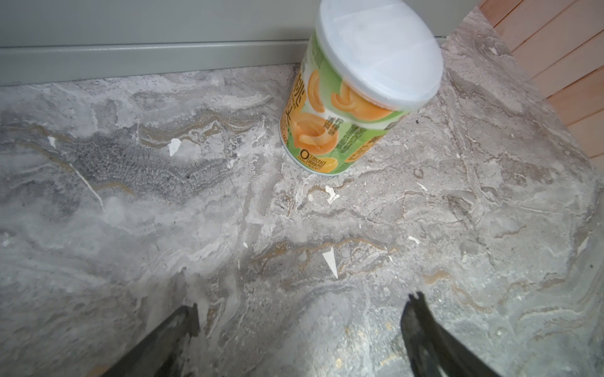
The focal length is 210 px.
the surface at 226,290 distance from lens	5.0in
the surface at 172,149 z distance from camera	5.6in
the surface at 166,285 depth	4.6in
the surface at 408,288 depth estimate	6.6in
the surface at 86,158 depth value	4.9in
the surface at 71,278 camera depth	4.2in
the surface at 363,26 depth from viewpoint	4.1in
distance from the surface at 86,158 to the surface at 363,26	6.6in
